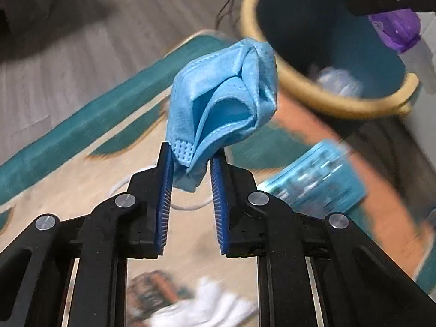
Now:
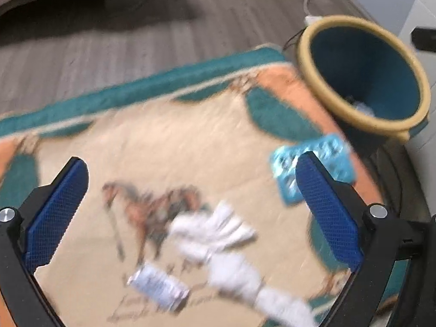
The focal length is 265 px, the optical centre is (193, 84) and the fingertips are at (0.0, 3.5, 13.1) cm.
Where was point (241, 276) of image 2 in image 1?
out of view
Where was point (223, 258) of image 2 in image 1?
out of view
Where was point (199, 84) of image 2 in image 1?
[121, 122]
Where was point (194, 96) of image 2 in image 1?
[119, 142]
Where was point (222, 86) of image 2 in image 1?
[152, 115]
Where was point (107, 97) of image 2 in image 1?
[15, 172]
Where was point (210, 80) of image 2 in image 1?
[134, 111]
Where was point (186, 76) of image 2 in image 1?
[102, 113]
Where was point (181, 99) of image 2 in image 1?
[103, 151]
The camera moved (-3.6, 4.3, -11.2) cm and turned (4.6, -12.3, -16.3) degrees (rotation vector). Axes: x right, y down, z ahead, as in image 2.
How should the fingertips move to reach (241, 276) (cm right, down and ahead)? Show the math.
Same point in image 1: out of view, so can't triangulate
Depth ≈ 19.4 cm
Right of the camera ≈ 4.4 cm
Down from the camera ≈ 17.7 cm
From the fingertips = (right, down, depth) − fingertips = (4.4, 17.7, 19.4) − (0.0, 3.5, 13.1) = (4.4, 14.2, 6.3) cm
If I closed now, would that point be between the fingertips? no
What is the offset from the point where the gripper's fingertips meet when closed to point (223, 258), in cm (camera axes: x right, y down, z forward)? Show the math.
Same point in image 1: out of view, so can't triangulate
Depth ≈ 21.6 cm
Right of the camera ≈ 2.9 cm
Down from the camera ≈ 16.9 cm
From the fingertips = (right, down, depth) − fingertips = (2.9, 16.9, 21.6) − (0.0, 3.5, 13.1) = (2.9, 13.4, 8.5) cm
If I closed now, would that point be between the fingertips? no
